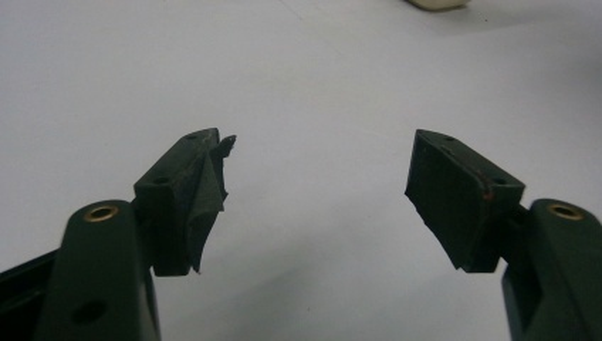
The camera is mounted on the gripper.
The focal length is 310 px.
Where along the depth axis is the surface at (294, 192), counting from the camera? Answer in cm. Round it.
16 cm
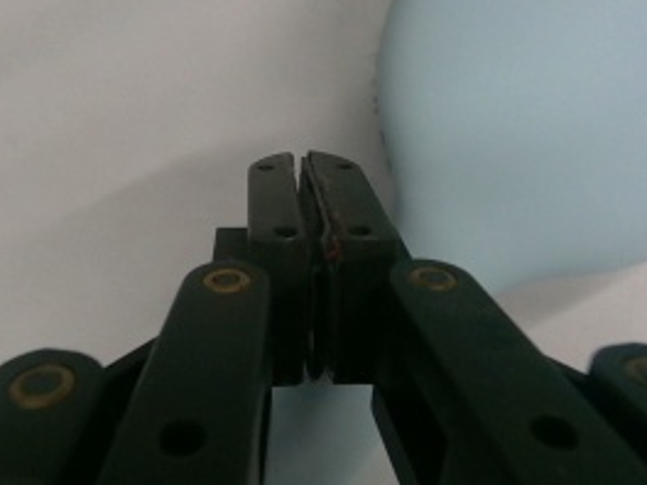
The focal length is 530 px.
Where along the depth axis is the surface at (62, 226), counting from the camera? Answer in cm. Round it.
12 cm
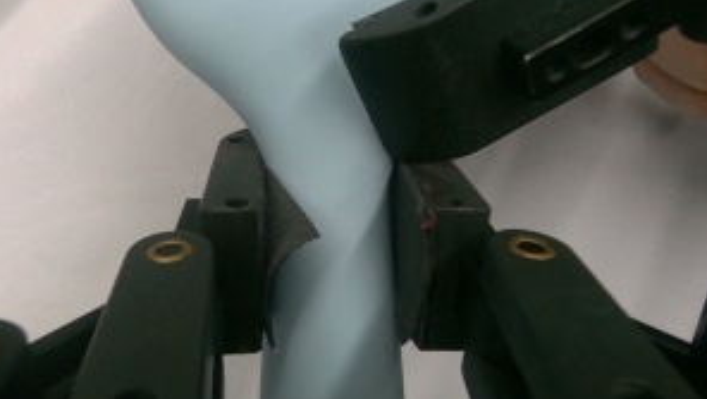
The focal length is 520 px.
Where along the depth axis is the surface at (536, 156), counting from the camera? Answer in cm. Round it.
19 cm
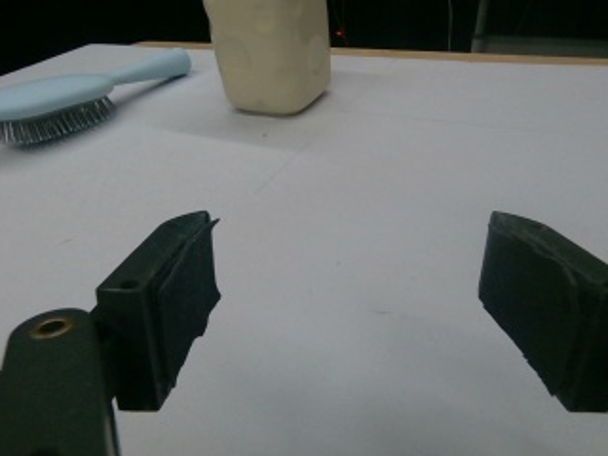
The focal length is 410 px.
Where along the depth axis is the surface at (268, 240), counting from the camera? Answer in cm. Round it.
23 cm
